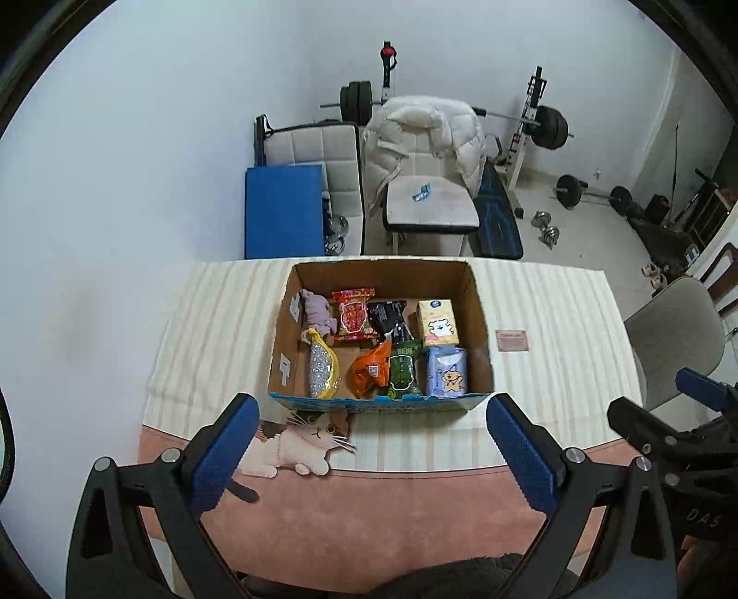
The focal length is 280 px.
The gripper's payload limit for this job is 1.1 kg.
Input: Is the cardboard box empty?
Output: No, it holds several items.
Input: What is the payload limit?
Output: The payload limit is 1.1 kg.
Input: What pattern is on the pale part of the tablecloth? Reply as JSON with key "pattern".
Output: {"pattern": "stripes"}
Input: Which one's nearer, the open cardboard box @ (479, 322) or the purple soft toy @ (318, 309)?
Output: the open cardboard box
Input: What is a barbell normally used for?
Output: It is normally used for weightlifting and strength training.
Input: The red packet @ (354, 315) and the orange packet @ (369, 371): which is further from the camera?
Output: the red packet
